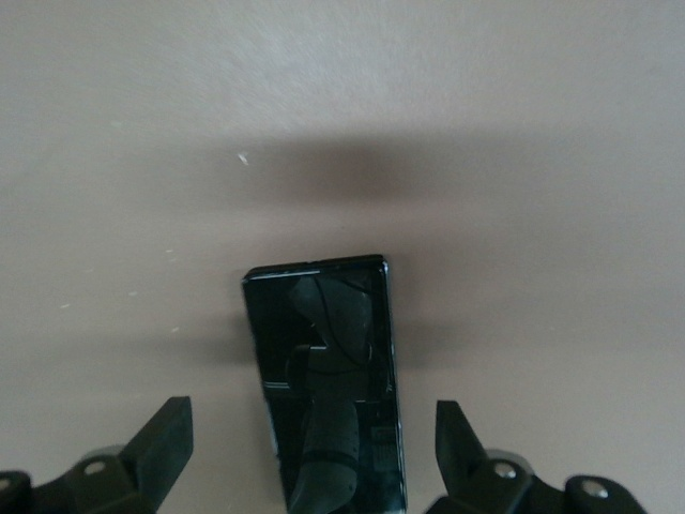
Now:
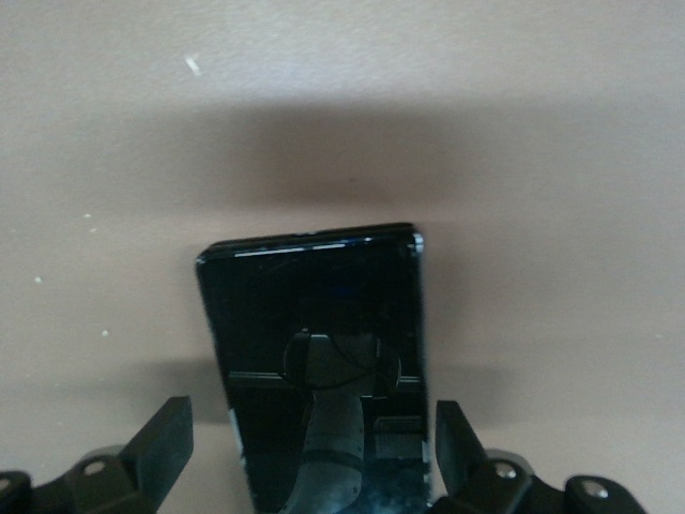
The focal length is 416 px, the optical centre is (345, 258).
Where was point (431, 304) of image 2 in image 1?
[395, 307]
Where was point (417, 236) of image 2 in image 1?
[385, 264]
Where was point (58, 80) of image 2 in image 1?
[158, 169]
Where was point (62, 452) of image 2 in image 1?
[139, 415]
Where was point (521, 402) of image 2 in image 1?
[460, 374]
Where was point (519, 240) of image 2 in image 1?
[450, 264]
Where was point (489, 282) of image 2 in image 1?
[432, 291]
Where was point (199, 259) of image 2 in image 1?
[244, 279]
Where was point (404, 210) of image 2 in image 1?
[375, 246]
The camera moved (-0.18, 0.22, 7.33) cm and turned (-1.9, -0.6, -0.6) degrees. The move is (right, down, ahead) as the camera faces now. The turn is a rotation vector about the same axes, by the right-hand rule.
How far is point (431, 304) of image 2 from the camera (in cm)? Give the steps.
Match in image 1: (395, 307)
Lens distortion: small
Without the rotation = (395, 307) rotated by (1.9, 0.6, 0.6) degrees = (399, 294)
Parallax in x = 399 - 431 = -32 px
Pixels from centre = 399 - 345 = 54 px
Depth = (focal length * move right - pixels from centre * move ahead) / parallax = (416 * (-0.18) - 54 * 7.33) / (-32) = (-74.88 - 395.82) / (-32) = -470.7 / (-32) = 14.7 cm
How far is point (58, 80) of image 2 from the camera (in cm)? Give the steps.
Match in image 1: (158, 169)
Lens distortion: small
Without the rotation = (158, 169) rotated by (1.9, 0.6, 0.6) degrees = (163, 153)
Parallax in x = 163 - 58 = 105 px
Pixels from centre = 163 - 345 = -182 px
Depth = (focal length * move right - pixels from centre * move ahead) / parallax = (416 * (-0.18) - (-182) * 7.33) / 105 = (-74.88 - (-1334.06)) / 105 = 1259.18 / 105 = 12.0 cm
